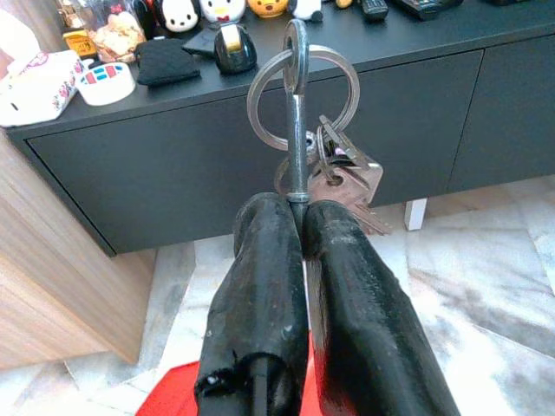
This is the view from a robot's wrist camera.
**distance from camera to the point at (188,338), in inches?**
The point at (188,338) sits about 34.3 inches away.

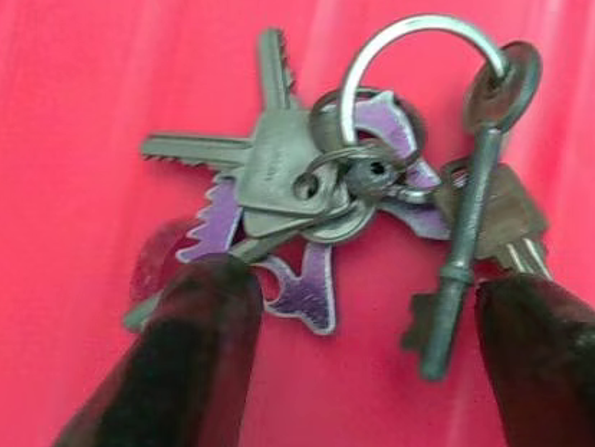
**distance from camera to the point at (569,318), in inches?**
The point at (569,318) sits about 2.9 inches away.

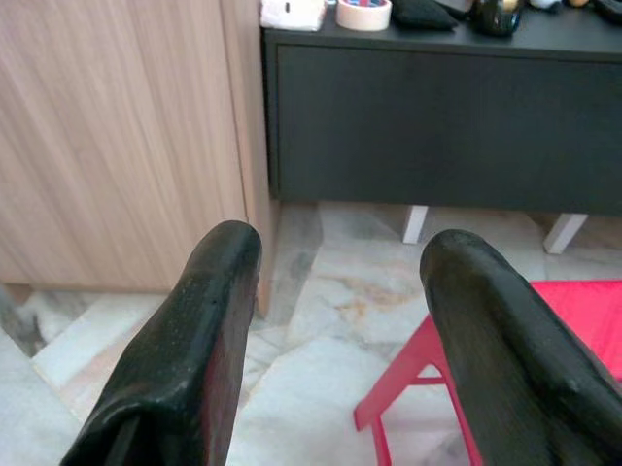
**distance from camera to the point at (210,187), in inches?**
The point at (210,187) sits about 25.2 inches away.

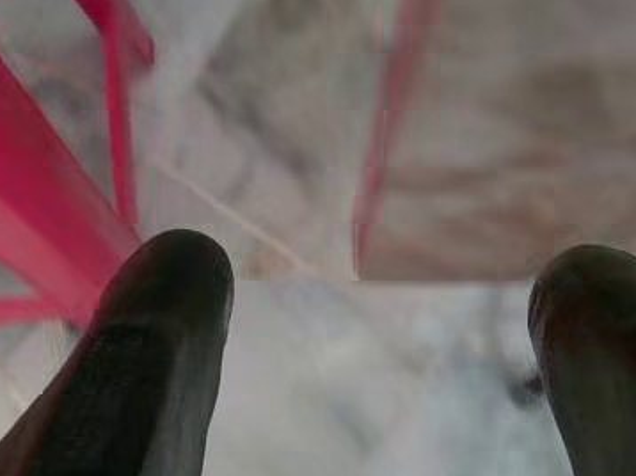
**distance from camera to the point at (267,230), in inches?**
The point at (267,230) sits about 28.3 inches away.

